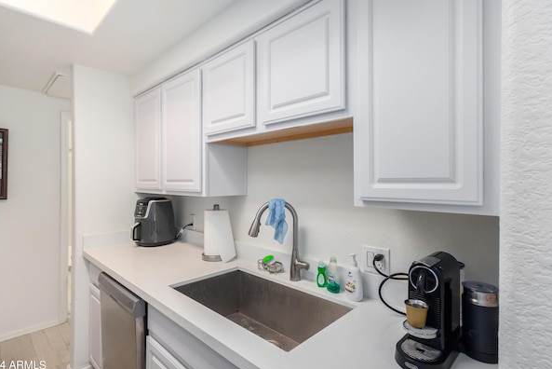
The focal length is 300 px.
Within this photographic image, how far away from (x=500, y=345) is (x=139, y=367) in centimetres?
152

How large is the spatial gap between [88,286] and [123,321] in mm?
846

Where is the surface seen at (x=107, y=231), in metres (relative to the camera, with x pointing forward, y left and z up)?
(2.22, 1.26, -0.35)

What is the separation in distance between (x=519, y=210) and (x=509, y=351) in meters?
0.17

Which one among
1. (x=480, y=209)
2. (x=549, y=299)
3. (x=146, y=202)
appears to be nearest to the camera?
(x=549, y=299)

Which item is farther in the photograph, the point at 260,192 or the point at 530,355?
the point at 260,192

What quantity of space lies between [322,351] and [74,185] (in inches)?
80.6

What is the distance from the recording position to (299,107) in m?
1.14

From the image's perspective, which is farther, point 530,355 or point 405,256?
point 405,256

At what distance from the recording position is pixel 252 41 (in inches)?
52.9

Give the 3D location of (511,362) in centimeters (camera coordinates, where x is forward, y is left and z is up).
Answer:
(34, -27, -20)

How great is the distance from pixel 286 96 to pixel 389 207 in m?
0.59

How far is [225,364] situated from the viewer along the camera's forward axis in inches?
37.2

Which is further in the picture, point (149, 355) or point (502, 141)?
point (149, 355)

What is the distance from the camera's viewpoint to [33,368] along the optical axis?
7.17 feet

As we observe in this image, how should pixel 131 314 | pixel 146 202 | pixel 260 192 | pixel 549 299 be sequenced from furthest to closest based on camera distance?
pixel 146 202
pixel 260 192
pixel 131 314
pixel 549 299

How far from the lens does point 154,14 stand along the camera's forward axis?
4.89ft

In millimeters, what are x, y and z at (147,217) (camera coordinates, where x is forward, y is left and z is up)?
(2113, 915, -236)

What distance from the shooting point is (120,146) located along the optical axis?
7.53 ft

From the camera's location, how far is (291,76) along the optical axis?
3.83 ft

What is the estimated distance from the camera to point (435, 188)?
2.70ft

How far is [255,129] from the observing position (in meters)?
1.35

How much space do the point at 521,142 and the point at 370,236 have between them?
978mm
